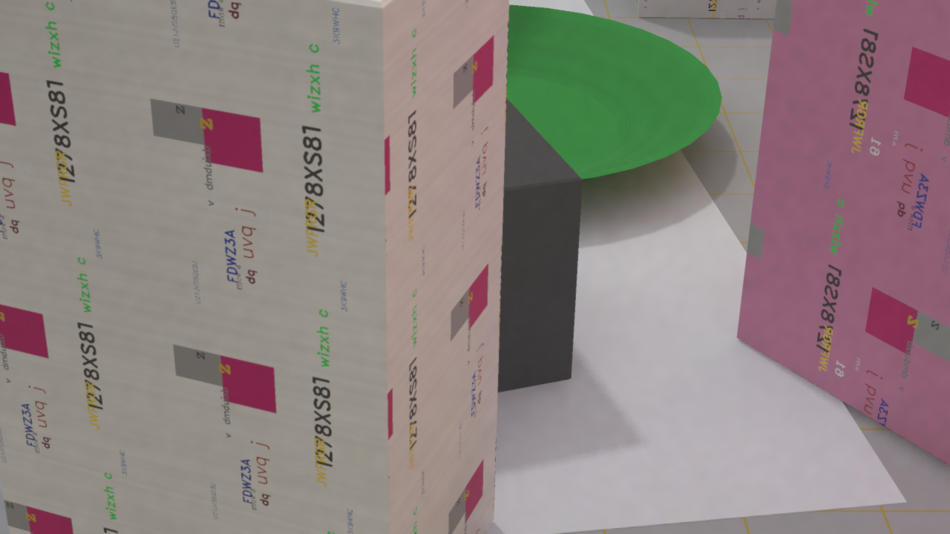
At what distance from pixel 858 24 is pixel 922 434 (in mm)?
113

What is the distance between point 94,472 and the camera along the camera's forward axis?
0.340 metres

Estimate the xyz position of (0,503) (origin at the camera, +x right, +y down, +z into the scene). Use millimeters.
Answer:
(-121, 60, 395)

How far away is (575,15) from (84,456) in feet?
1.226

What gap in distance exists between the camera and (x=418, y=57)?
0.921ft

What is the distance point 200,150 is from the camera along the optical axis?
288 millimetres

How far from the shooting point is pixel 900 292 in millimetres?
411

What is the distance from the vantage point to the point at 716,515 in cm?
39.6

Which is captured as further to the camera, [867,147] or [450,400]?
[867,147]

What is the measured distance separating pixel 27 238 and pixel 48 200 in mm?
12

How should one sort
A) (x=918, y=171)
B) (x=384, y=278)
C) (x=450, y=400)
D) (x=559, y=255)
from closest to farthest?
(x=384, y=278)
(x=450, y=400)
(x=918, y=171)
(x=559, y=255)

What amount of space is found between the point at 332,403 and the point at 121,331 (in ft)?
0.157

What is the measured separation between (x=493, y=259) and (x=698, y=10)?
1.296 feet

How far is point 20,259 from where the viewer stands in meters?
0.318

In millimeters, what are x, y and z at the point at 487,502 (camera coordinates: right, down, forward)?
(3, 58, 383)

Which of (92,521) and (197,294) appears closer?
(197,294)

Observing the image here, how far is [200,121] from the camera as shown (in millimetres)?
285

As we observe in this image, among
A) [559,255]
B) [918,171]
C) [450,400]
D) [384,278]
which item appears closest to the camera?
[384,278]

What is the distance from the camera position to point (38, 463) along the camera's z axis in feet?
1.132

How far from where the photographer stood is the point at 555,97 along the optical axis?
24.44 inches

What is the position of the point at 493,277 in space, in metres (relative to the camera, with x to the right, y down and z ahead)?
(0.004, 0.002, 0.352)

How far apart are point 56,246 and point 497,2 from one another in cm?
10.3

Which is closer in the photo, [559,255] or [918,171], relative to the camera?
[918,171]
